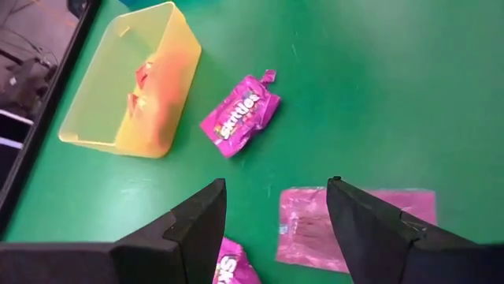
To get my fingers lined up with the pale pink packet at (315, 229), which way and how far do I move sideways (centimetres)?
=> From here, 3.8 centimeters right.
How far does the camera sit from the magenta packet at (232, 271) (centimetres)?
=> Looks like 20.7 centimeters.
Estimate how far the magenta packet at (232, 271) sits to the left or right of the gripper tips. [centimetres]
=> Roughly 2.8 centimeters left for the magenta packet at (232, 271).
How far forward is the pale pink packet at (315, 229), measured from the fingertips along where the gripper points (centimetres)?
=> About 7.0 centimeters, forward only.
